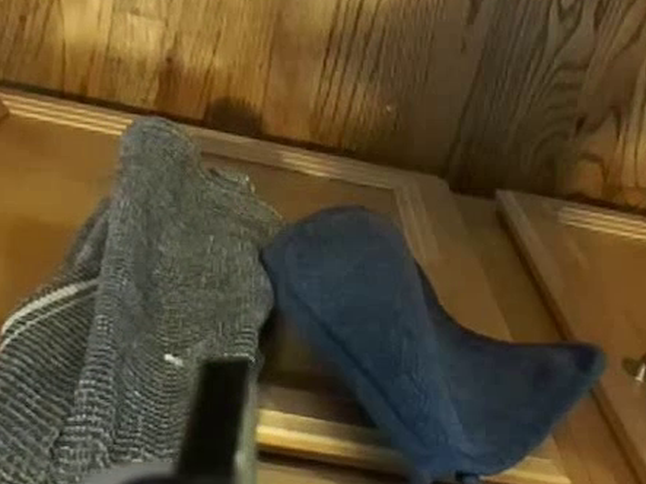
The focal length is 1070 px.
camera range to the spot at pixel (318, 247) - 63.5 centimetres
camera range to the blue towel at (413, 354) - 53.4 centimetres
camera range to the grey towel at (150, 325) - 50.7 centimetres
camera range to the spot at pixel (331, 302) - 58.4 centimetres
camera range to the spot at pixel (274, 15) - 121.8 centimetres
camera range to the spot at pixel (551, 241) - 100.5 centimetres
